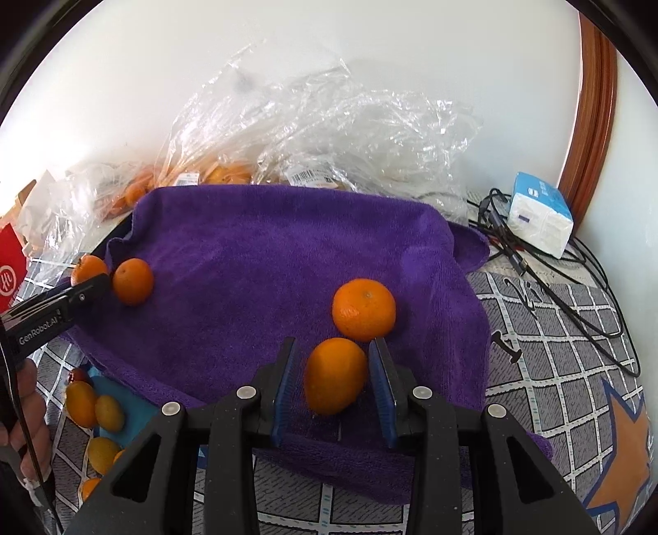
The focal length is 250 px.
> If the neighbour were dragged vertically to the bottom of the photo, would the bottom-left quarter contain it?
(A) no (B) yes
B
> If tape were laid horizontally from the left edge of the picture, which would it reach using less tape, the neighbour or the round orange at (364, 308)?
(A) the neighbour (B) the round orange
A
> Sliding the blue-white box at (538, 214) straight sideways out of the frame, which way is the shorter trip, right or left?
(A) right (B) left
A
